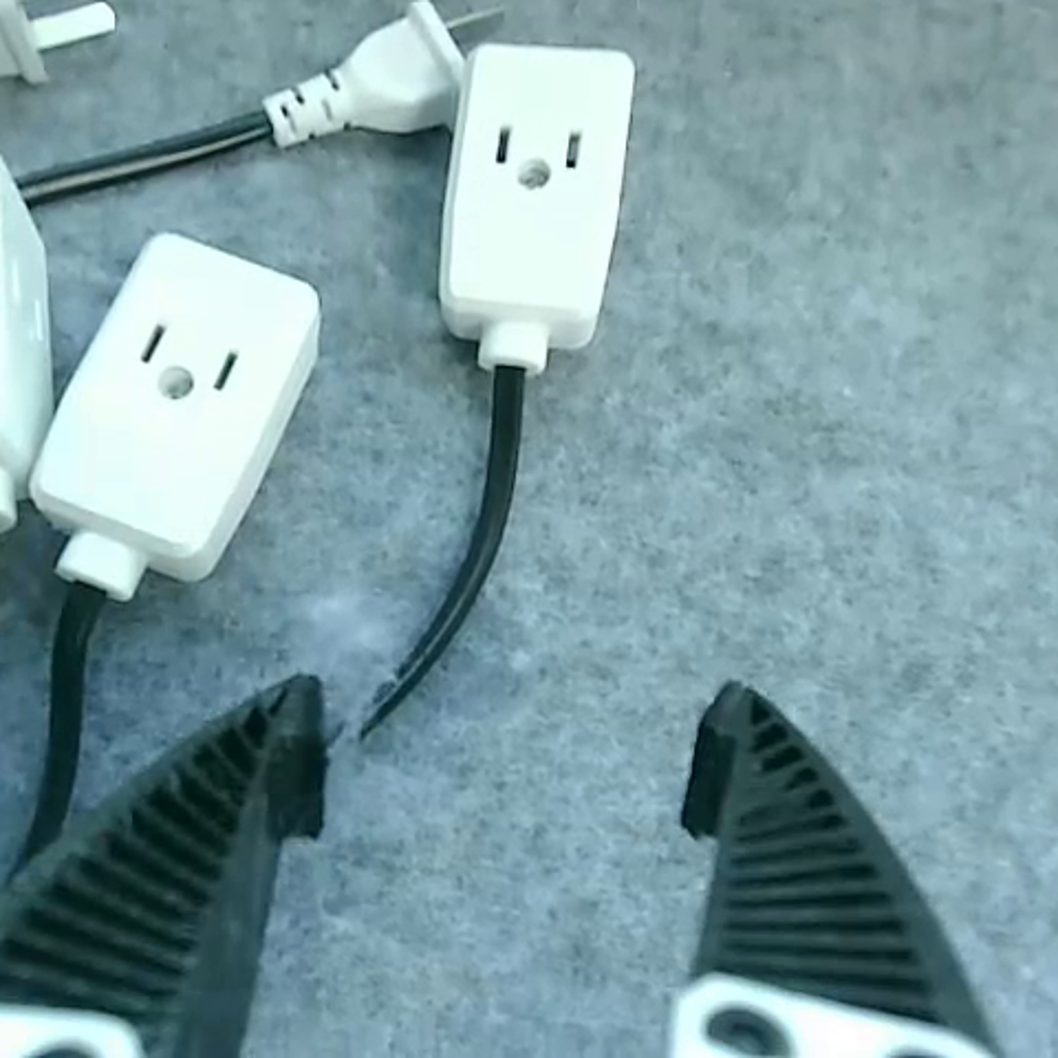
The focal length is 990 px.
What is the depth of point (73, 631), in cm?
15.3
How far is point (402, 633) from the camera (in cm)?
16.6
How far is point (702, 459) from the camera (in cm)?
18.4
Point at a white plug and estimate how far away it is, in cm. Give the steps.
Pixel: (181, 397)
Edges: (96, 585), (243, 260)
Size in pixels = sqrt((243 - 96)^2 + (585 - 260)^2) = 357 px
Real size ≈ 5.9 cm
Distance from the camera = focal length * real size / size in pixels = 990 * 5.9 / 357 = 16.4 cm
